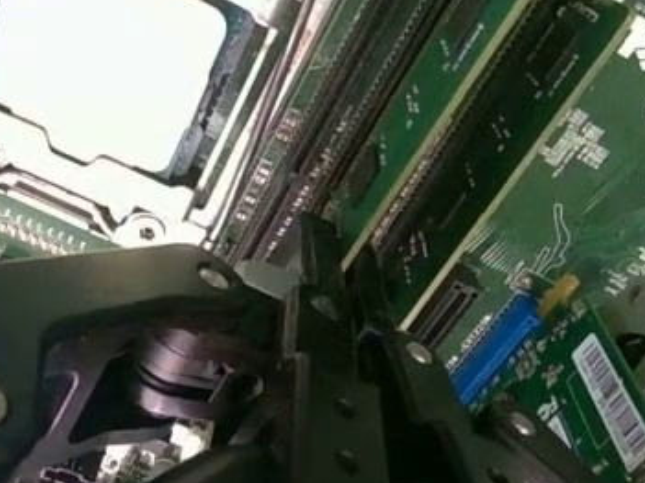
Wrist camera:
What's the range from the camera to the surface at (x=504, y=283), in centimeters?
around 18.3 centimeters

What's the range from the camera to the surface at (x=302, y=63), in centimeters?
around 15.5 centimeters

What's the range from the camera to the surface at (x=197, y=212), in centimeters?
around 17.1 centimeters

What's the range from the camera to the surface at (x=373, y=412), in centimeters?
around 9.5 centimeters

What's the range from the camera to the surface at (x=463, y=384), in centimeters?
around 18.8 centimeters

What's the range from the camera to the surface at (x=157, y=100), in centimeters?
around 15.4 centimeters

